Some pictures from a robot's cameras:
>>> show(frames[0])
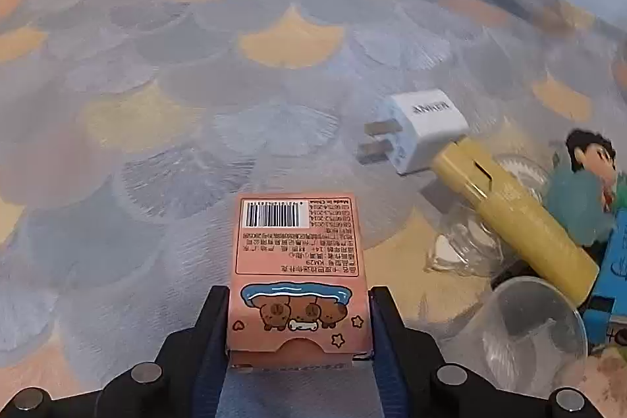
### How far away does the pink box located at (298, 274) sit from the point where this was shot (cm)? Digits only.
11.3

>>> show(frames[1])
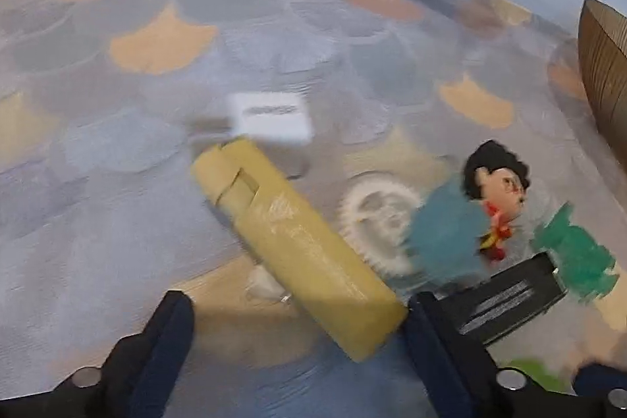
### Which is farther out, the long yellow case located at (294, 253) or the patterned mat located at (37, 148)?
patterned mat

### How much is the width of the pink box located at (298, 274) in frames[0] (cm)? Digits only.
3.9

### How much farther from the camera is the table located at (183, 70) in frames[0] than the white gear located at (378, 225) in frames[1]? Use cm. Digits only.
5.4

